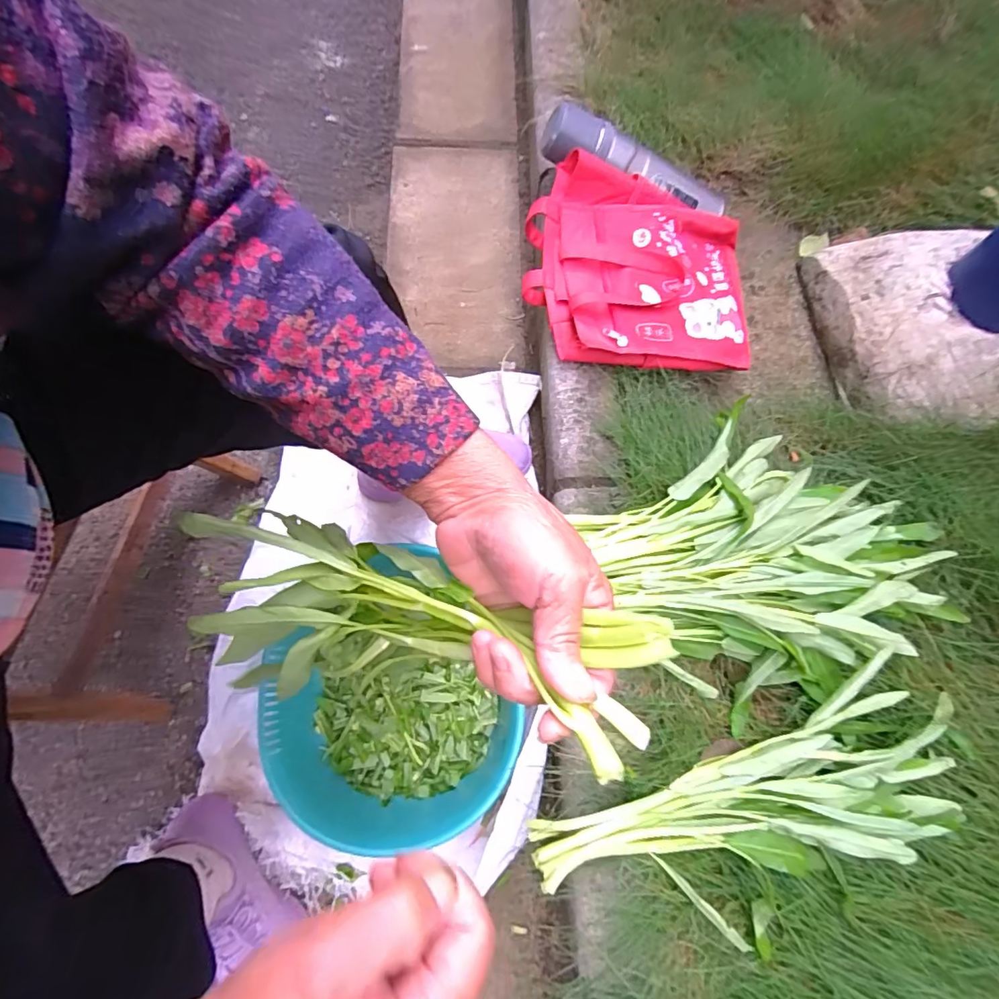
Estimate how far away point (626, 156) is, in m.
0.680
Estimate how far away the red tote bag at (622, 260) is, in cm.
66.9
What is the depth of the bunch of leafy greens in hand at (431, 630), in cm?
28.0
